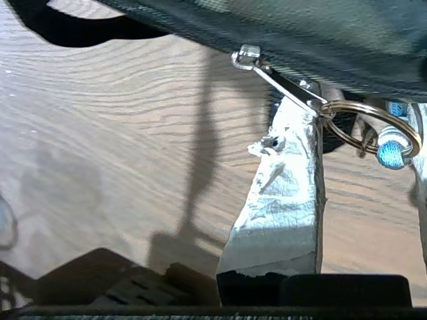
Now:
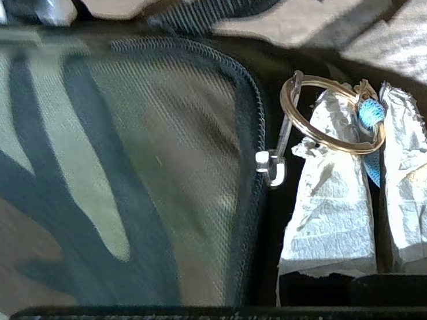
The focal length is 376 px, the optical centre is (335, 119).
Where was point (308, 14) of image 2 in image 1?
out of view
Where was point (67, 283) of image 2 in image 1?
out of view
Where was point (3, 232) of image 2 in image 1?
out of view
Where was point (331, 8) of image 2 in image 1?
out of view
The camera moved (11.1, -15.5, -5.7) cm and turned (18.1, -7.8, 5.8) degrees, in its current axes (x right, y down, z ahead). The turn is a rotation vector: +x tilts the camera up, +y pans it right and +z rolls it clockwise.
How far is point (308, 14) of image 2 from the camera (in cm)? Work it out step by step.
In image 1: out of view, so can't triangulate
Depth ≈ 28.7 cm
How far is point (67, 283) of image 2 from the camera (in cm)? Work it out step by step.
In image 1: out of view, so can't triangulate
Depth ≈ 15.3 cm
